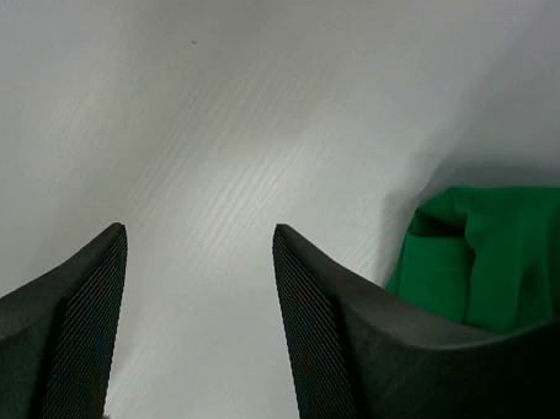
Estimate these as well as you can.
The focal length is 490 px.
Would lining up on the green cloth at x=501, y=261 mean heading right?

Yep.

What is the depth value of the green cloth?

0.259 m.

